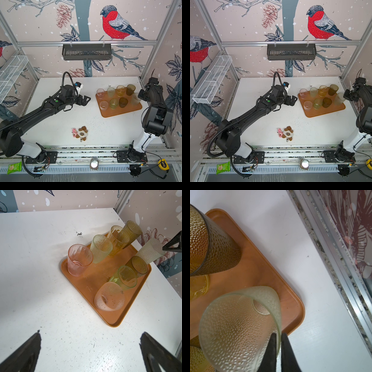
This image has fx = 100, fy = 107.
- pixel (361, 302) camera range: 24 centimetres
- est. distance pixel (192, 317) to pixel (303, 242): 28 centimetres
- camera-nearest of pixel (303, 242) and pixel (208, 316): pixel (208, 316)
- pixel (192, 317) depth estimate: 23 centimetres
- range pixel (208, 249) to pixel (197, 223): 7 centimetres
